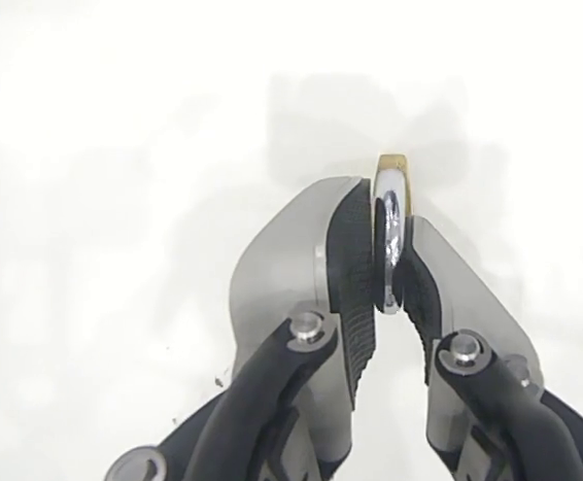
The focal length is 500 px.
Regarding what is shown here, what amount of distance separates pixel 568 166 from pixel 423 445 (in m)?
0.125

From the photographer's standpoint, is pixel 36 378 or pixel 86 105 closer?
pixel 86 105

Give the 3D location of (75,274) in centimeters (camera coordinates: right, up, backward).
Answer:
(-8.0, -1.3, -20.3)

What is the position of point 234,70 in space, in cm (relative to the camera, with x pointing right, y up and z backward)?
(-1.9, 5.7, -17.1)

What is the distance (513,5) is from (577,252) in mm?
90

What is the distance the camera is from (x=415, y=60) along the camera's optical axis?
0.519 ft

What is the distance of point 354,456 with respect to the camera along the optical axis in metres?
0.205

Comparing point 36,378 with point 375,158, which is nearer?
point 375,158

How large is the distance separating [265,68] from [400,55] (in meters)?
0.046

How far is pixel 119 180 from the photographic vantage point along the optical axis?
18.9 cm

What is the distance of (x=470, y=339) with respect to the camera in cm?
7.8

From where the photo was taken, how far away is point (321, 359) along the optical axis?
0.269ft

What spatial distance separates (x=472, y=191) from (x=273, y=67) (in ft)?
0.264

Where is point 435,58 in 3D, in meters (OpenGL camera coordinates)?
(0.047, 0.061, -0.157)

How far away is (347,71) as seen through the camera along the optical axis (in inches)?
6.45

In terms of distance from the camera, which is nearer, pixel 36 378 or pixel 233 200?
pixel 233 200

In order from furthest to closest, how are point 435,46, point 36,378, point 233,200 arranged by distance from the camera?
point 36,378 > point 233,200 > point 435,46

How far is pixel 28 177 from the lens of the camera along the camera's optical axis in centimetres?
19.5

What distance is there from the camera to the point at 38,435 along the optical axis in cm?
22.8

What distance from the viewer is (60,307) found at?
0.208m

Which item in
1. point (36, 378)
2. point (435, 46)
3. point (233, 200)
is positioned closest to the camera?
point (435, 46)

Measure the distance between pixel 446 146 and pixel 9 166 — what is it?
156 millimetres

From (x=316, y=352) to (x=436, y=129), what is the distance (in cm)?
10.9
